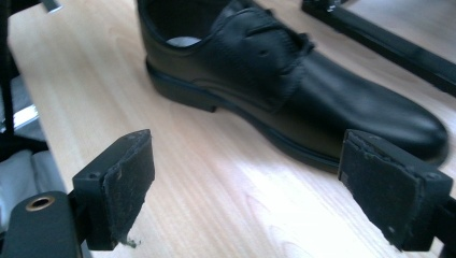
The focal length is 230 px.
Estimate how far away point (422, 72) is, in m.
0.250
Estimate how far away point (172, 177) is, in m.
0.215
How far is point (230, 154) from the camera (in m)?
0.223
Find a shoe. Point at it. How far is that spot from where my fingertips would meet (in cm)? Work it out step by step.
Where the fingertips would meet: pixel (245, 142), depth ≈ 11.2 cm
Shoe: pixel (230, 61), depth ≈ 17.4 cm
Forward = object depth − fingertip depth = 17.4 − 11.2 = 6.2 cm
Right of the fingertips ≈ -0.6 cm
Down from the fingertips ≈ -5.6 cm
Distance = √(forward² + right² + down²) = √(6.2² + (-0.6)² + (-5.6)²) = 8.4 cm
